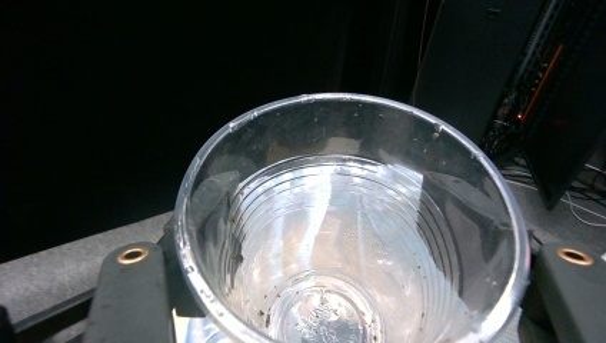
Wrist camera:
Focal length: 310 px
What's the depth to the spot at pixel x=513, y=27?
1190 mm, roughly.
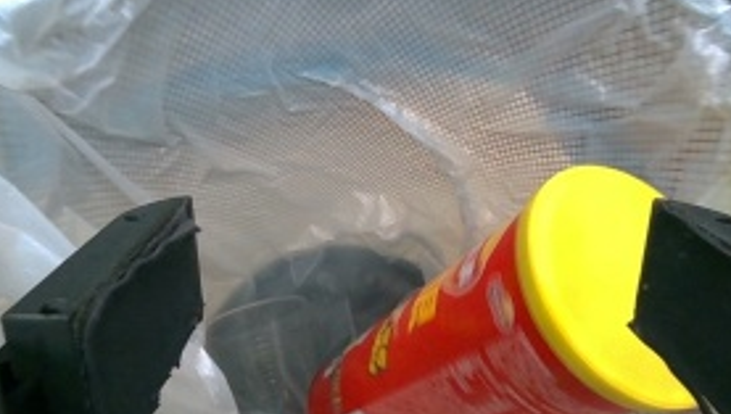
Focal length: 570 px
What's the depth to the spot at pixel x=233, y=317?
336 mm, roughly.
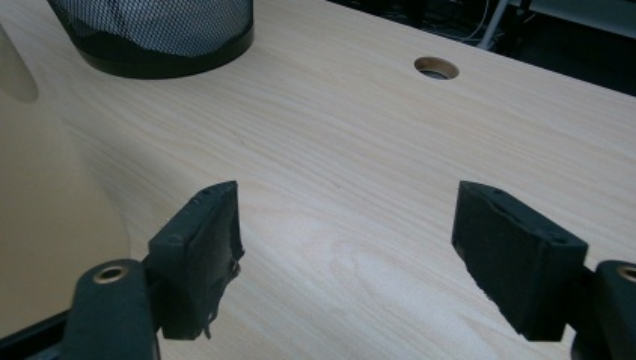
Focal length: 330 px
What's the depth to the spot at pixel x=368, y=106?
305 mm, roughly.
